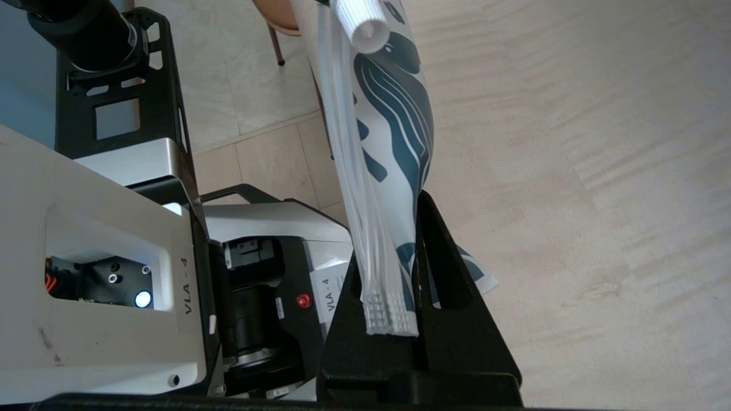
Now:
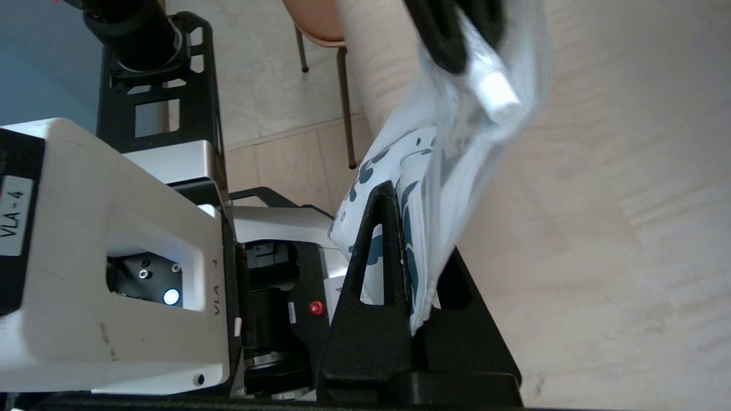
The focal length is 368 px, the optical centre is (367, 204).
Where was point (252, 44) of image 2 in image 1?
[225, 40]
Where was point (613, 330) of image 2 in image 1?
[570, 297]
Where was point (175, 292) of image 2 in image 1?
[146, 294]
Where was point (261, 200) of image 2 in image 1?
[242, 197]
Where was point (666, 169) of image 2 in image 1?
[620, 129]
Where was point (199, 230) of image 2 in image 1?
[164, 230]
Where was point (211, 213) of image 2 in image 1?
[178, 212]
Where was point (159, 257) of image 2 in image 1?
[127, 260]
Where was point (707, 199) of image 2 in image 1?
[661, 157]
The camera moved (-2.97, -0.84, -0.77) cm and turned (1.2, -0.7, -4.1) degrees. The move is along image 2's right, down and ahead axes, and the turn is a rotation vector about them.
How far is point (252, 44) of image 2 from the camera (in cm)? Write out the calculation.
In image 1: (225, 40)
Lens distortion: small
Without the rotation = (225, 40) rotated by (-1.2, 0.7, 4.1) degrees = (243, 40)
Parallax in x = 243 − 252 = -9 px, too small to triangulate
Depth by eye ≈ 134.1 cm
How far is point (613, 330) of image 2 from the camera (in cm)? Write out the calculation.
In image 1: (570, 297)
Lens distortion: small
Without the rotation = (570, 297) rotated by (-1.2, 0.7, 4.1) degrees = (570, 321)
Parallax in x = 570 − 613 = -43 px
Pixels from centre = 570 − 367 = 203 px
Depth = (focal length × move right − pixels from centre × move ahead) ÷ parallax = (368 × (-2.97) − 203 × (-0.77)) ÷ (-43) = (-1092.96 − (-156.31)) ÷ (-43) = -936.65 ÷ (-43) = 21.8 cm
